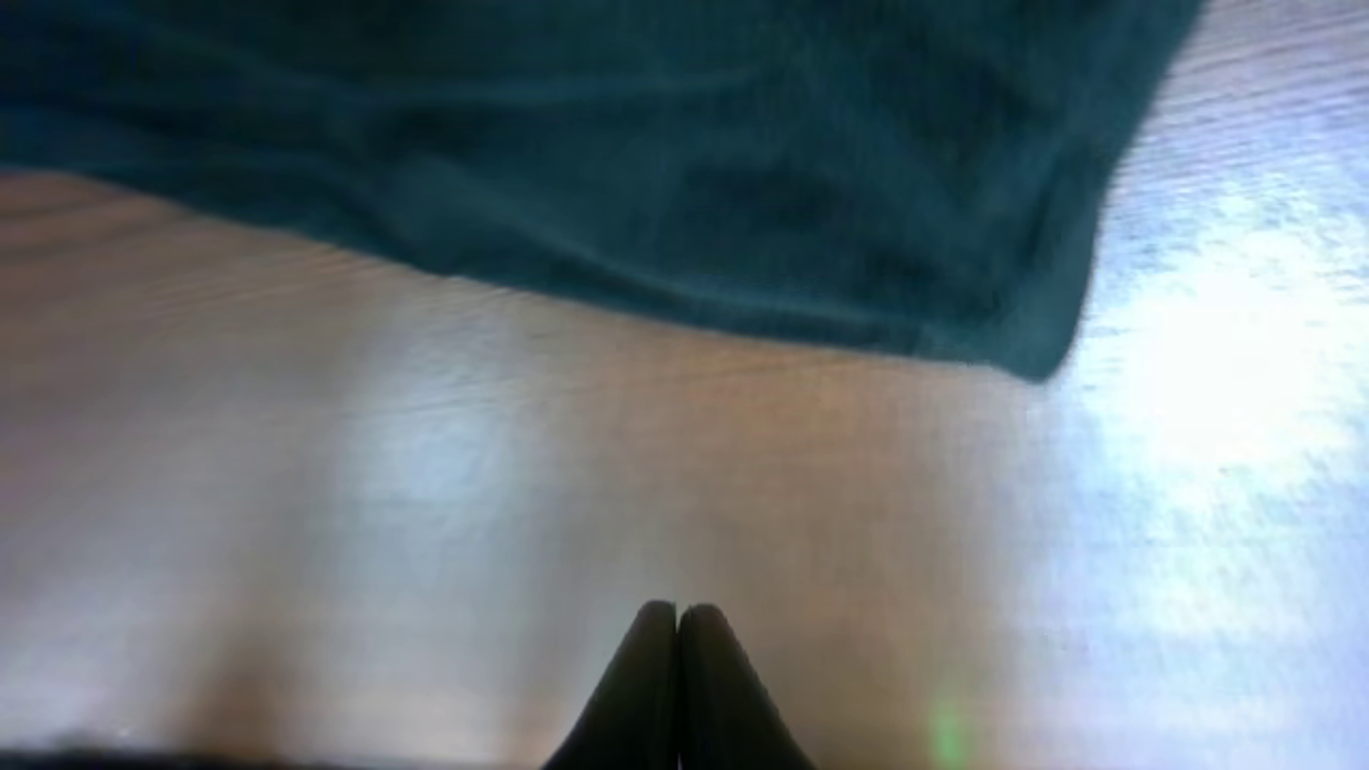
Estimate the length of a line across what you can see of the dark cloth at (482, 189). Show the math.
Physical size ≈ 22.4 cm
Endpoints: (140, 189), (1104, 189)
Size in the image = 1104 − 140 = 964 px
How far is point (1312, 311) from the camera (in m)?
0.139
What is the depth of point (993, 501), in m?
0.184
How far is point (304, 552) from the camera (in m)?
0.264
